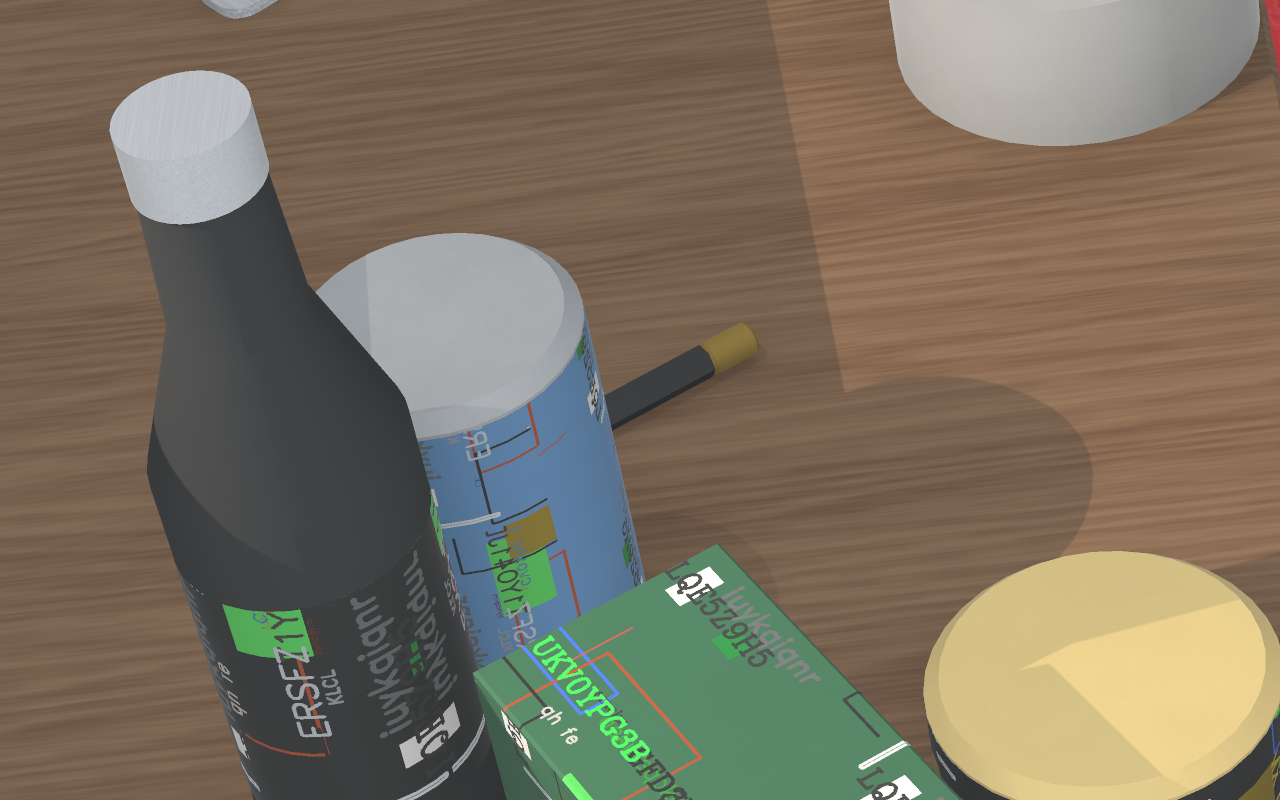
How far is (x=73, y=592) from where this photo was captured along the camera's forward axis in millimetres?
1072

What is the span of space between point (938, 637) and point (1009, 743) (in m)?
0.082

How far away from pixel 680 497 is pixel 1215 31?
21.5cm

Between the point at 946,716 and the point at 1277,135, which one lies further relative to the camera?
the point at 1277,135

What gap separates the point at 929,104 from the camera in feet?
3.824

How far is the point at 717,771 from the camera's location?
851mm

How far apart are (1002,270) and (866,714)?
0.278 metres

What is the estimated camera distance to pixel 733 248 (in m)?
1.135

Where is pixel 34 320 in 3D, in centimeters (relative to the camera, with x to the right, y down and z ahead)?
(-17.6, -2.3, 116.2)

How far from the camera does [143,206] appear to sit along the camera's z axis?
2.730ft

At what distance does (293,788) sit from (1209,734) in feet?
0.694

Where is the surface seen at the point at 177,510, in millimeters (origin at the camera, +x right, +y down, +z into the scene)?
(-101, 24, 876)

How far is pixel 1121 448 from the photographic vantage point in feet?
3.437

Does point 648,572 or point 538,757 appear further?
point 648,572

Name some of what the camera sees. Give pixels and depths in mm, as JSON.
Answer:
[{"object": "bottle", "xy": [292, 484], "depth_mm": 864}]

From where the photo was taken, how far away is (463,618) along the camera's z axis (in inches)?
36.58

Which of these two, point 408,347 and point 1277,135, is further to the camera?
point 1277,135

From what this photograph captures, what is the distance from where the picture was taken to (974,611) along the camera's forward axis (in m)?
0.962
